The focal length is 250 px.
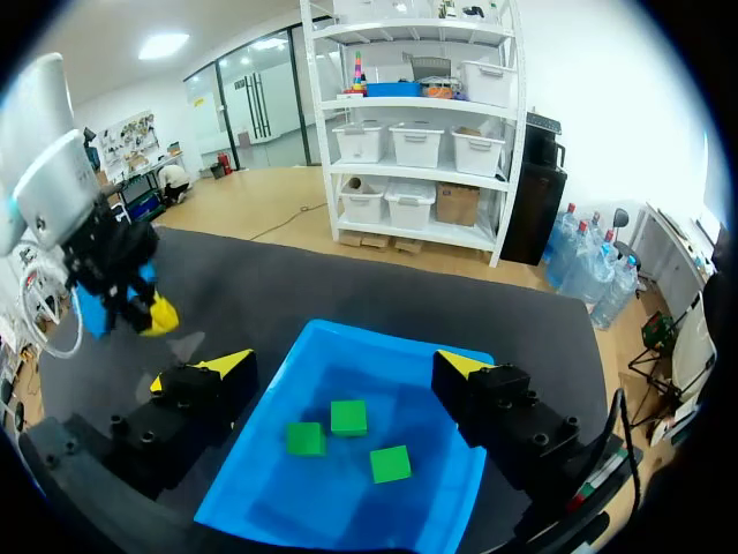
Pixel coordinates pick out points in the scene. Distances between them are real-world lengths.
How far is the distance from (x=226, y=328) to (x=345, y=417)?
22.1cm

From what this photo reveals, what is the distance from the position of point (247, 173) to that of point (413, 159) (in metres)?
3.046

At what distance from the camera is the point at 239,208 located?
236.9 centimetres

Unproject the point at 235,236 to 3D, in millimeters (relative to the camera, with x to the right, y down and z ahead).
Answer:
(-1023, -288, 1929)

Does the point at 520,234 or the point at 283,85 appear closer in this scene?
the point at 520,234

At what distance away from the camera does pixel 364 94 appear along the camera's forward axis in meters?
1.113

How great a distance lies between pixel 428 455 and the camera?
0.164 metres

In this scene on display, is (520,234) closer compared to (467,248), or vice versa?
(520,234)

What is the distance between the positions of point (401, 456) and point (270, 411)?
0.361 ft

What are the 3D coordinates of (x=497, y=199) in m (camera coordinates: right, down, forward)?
(0.912, -0.446, 1.313)

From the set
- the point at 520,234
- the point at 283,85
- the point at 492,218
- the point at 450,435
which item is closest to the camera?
the point at 450,435

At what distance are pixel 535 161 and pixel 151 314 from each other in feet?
5.448

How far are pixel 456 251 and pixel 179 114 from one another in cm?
471.0

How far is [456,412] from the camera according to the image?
8.2cm

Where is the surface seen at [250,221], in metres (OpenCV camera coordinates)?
(-0.959, -0.448, 2.100)

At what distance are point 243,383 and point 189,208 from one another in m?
3.475

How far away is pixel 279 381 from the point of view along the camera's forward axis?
0.175 meters

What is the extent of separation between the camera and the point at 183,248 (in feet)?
1.629

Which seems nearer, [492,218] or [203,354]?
[203,354]

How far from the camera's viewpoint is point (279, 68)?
2.363 meters

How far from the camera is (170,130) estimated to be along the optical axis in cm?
276.7

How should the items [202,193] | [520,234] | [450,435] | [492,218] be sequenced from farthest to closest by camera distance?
[202,193]
[492,218]
[520,234]
[450,435]

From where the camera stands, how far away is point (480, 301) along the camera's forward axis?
0.998 feet
